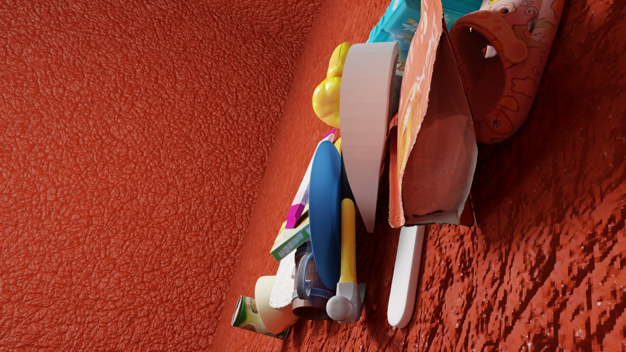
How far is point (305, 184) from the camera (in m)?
0.81
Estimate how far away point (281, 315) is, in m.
0.87
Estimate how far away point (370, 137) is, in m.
0.59
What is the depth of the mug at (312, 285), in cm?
74.4
